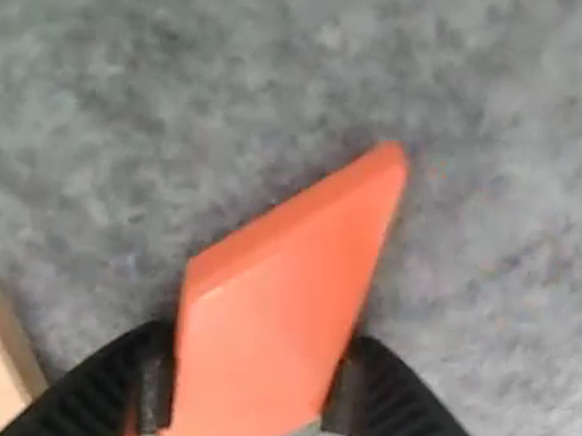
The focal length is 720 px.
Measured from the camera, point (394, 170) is 9.9 centimeters away.
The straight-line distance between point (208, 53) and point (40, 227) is 3.8 centimeters.
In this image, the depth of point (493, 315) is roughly 11.8 centimeters.
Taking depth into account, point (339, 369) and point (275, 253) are 2.6 centimeters apart.
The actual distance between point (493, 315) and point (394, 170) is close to 3.4 centimeters.
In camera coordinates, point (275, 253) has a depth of 10.4 centimeters.
